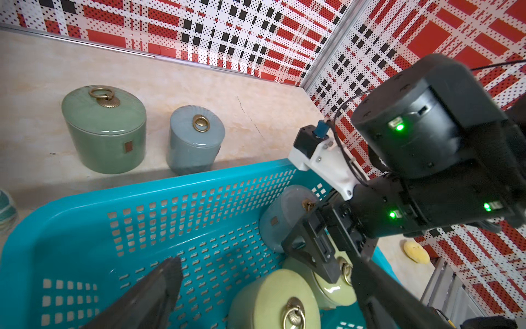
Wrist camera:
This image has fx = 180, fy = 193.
The axial distance from the jaws to the tea canister near x=282, y=211 is 14.1 centimetres.
Relative to the gripper, the tea canister near x=282, y=211 is on the right.
